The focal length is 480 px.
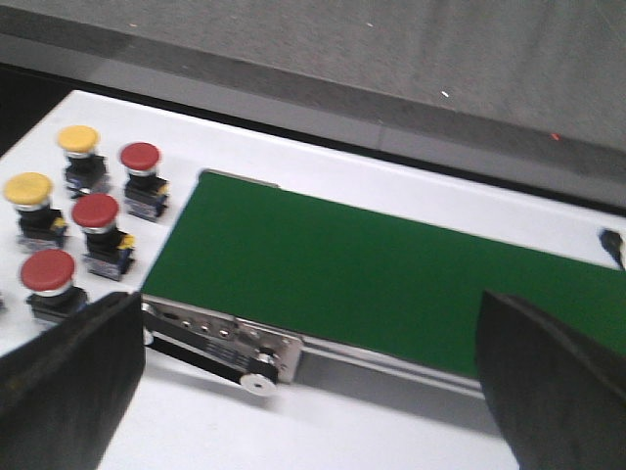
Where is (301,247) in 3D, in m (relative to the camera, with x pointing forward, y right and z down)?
(0.411, -0.010, 0.029)

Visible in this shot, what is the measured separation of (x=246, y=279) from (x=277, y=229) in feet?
0.20

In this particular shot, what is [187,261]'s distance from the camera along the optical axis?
0.38 meters

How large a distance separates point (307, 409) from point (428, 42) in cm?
53.7

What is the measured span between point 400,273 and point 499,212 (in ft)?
0.81

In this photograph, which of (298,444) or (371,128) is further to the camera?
(371,128)

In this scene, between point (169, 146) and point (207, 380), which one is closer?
point (207, 380)

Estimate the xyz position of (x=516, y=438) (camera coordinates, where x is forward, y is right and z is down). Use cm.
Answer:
(8.6, 3.6, 4.0)

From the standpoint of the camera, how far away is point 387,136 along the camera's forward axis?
612 mm

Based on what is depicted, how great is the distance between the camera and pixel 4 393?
0.06 metres

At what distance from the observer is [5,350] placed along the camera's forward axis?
379 mm

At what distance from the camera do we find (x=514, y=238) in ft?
1.84

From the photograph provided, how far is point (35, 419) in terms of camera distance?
6.3 centimetres

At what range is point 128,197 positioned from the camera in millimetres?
481

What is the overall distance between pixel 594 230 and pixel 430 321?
340 mm

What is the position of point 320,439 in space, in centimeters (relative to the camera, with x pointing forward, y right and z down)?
(36.8, 0.5, 17.2)

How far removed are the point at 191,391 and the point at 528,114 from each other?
0.48 meters

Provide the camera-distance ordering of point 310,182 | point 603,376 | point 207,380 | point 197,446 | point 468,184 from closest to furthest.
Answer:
point 603,376, point 197,446, point 207,380, point 310,182, point 468,184

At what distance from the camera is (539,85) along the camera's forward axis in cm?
64.9

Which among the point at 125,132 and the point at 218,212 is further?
the point at 125,132

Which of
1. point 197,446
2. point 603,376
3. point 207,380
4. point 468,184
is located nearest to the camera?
point 603,376

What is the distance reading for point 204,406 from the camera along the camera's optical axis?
37.2cm

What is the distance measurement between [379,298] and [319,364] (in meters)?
0.08
